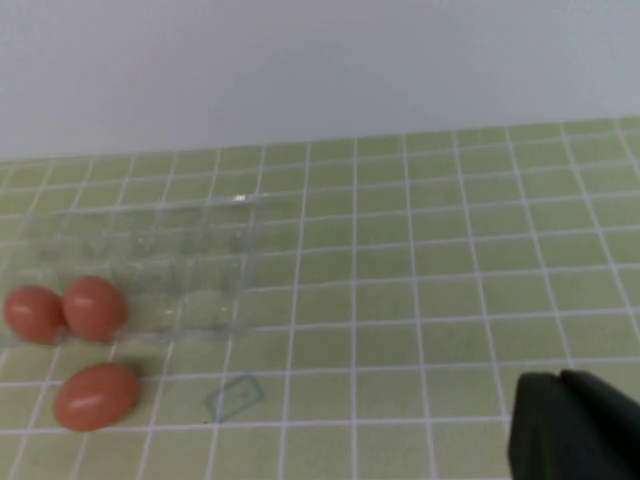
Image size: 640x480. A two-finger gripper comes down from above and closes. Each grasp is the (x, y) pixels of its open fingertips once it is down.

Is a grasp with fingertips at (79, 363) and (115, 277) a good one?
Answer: Yes

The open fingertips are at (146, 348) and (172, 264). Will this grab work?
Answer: No

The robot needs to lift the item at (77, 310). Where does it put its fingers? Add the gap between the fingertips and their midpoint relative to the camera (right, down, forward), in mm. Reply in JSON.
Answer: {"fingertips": [[60, 340], [139, 294]], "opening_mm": 66, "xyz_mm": [-169, 50, 474]}

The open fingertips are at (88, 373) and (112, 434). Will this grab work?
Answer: Yes

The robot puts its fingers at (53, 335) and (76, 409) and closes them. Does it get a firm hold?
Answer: No

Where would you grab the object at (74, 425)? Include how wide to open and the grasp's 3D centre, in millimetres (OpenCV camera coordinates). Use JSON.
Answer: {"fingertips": [[51, 440], [148, 368]], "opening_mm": 78, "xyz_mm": [-154, 107, 434]}

